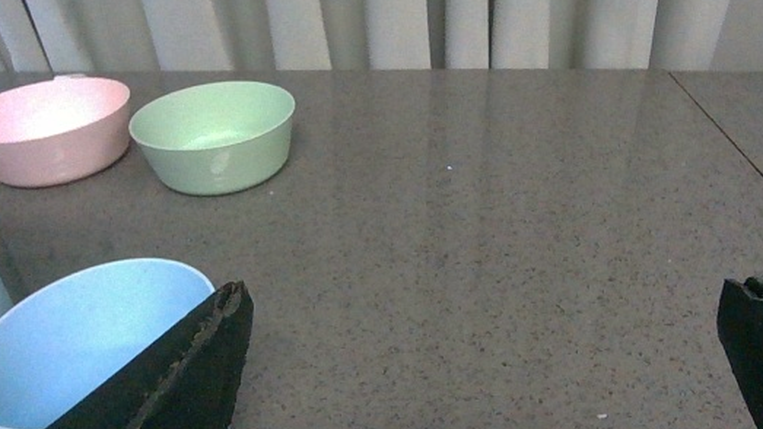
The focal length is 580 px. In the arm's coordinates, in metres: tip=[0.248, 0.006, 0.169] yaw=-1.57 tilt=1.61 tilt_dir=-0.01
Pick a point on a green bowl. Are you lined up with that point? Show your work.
Green bowl: pixel (232, 156)
Going straight down, the gripper lands: below the picture
Gap right in the picture ~ -0.142 m
Gap up in the picture ~ 0.277 m
Picture right, in the arm's axes = (cos(yaw), sin(yaw)) = (cos(-1.57), sin(-1.57)) = (0.001, -1.000)
Picture up, in the arm's axes = (-sin(yaw), cos(yaw)) = (1.000, 0.001)
Move = gap right * picture right + gap up * picture up = -0.142 * (0.001, -1.000) + 0.277 * (1.000, 0.001) = (0.277, 0.142) m
New position = tip + move = (0.248, 0.006) + (0.277, 0.142) = (0.525, 0.148) m
Length of the move = sqrt(0.277**2 + 0.142**2) = 0.311 m
Lined up (within 0.02 m)? 0.311 >= 0.02, so no
